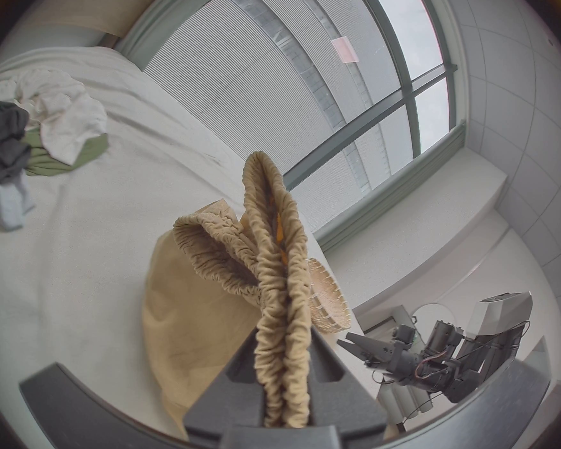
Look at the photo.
(1) Report the point-to-point distance between the point at column 381, row 290 and the point at column 175, row 148. Give it in centimeters.
Solution: 205 centimeters
(2) How much distance separates the camera from the point at column 381, row 290 (centimeters)?
Solution: 156 centimeters
(3) Identify the one closer to the camera: the point at column 275, row 154 or the point at column 354, row 291.
Solution: The point at column 275, row 154
(4) Please identify which of the point at column 409, row 204 and the point at column 237, row 119 is nearest the camera.
Solution: The point at column 237, row 119
(5) Compare the point at column 175, row 148 with the point at column 377, row 132: which one is closer to the camera?
Solution: The point at column 175, row 148
